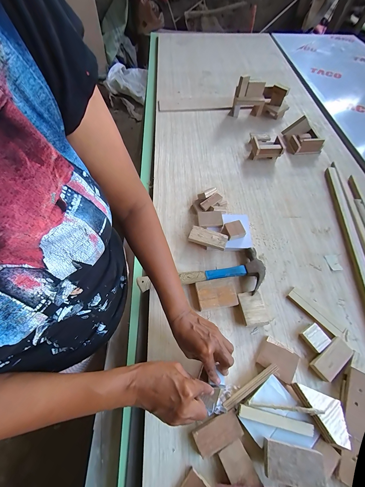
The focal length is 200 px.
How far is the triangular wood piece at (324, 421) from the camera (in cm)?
32.0
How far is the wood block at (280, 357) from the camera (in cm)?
37.8
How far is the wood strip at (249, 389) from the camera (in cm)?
34.5
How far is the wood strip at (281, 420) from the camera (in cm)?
31.5
